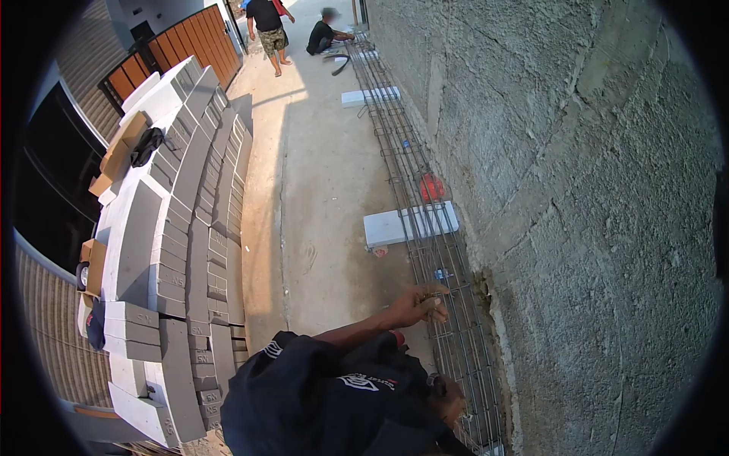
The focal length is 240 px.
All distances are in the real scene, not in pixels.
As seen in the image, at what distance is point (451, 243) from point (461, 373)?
79.1cm

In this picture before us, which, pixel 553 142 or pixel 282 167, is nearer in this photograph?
pixel 553 142

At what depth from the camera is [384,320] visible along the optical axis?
400 mm

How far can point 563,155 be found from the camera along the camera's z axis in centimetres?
49.0

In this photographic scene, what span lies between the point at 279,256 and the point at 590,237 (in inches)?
67.17

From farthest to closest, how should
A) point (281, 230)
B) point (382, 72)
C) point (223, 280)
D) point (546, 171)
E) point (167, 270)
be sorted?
point (382, 72) → point (281, 230) → point (223, 280) → point (167, 270) → point (546, 171)

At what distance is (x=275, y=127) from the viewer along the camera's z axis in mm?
2155

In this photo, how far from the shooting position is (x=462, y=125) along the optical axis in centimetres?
111.4

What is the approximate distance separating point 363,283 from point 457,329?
63.4cm

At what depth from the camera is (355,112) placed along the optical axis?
208.4 centimetres

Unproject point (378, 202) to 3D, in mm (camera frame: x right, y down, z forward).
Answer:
(31, -168, 1654)

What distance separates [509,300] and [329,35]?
3.59 meters

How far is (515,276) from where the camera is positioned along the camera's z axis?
3.015ft

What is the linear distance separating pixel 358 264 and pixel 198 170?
1.22 m

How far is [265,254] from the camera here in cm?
157.9

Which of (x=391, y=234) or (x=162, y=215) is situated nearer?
(x=162, y=215)

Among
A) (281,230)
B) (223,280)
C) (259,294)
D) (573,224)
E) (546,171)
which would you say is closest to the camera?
(573,224)

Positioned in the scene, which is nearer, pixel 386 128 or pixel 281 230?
pixel 281 230

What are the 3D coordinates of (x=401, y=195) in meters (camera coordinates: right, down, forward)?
(0.188, -0.210, 1.584)

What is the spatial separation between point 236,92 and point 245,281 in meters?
2.88

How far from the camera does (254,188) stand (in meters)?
1.83

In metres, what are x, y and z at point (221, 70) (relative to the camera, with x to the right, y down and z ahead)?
(-2.198, -2.243, 2.278)

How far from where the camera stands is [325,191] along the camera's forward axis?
5.792 feet
